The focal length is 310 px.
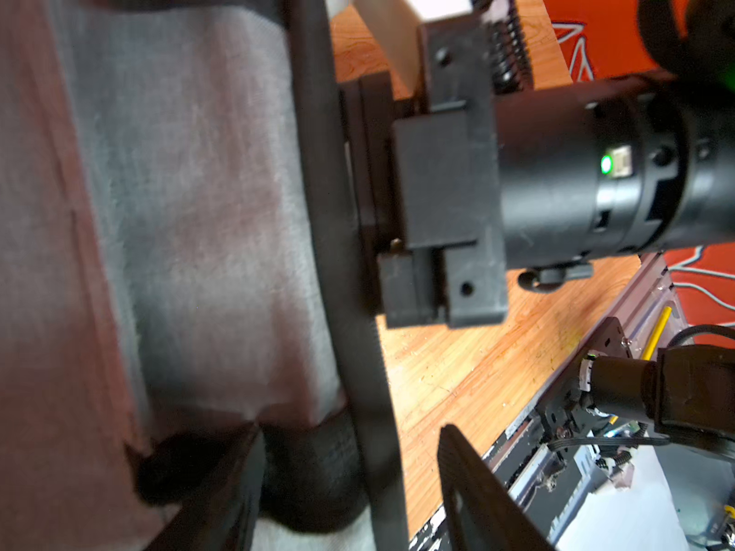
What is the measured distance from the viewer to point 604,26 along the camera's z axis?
51.2 cm

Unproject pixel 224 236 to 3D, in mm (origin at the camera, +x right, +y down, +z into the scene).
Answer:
(-38, -10, 80)

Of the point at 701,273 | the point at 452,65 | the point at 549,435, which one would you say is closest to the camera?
the point at 452,65

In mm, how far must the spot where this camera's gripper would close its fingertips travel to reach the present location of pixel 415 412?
201

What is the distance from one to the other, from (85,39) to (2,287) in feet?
0.21

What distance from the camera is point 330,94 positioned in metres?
0.09

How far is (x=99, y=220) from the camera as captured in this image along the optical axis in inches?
3.01

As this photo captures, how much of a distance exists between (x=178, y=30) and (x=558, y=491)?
0.48 meters

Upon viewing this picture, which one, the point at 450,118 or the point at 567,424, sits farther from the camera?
the point at 567,424

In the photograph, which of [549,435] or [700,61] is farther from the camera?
[549,435]

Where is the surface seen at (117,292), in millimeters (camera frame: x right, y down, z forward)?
(-69, 4, 81)

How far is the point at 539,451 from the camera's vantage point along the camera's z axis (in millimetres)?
359

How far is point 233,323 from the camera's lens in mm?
84

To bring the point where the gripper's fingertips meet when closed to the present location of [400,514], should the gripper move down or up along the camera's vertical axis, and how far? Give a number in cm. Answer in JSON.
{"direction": "down", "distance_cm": 2.6}

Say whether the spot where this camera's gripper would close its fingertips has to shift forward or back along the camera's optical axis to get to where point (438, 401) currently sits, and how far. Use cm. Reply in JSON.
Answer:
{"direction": "forward", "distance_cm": 19.8}

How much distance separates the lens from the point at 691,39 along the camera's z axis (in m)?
0.09

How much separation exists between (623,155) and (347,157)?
0.07m

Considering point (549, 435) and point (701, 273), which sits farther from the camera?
point (701, 273)

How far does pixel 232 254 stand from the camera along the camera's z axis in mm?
81

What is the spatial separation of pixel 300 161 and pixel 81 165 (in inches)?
2.20

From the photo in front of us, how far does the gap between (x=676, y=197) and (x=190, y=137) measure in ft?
0.45

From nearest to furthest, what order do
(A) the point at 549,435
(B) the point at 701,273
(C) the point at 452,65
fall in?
(C) the point at 452,65, (A) the point at 549,435, (B) the point at 701,273

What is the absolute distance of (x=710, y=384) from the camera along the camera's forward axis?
30.1 cm

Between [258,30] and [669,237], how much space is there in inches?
5.24

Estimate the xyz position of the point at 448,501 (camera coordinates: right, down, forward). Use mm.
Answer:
(22, 59, 89)

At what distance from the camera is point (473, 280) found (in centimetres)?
8.4

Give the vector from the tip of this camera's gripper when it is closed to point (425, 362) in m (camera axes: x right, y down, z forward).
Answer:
(0.059, 0.027, 0.195)
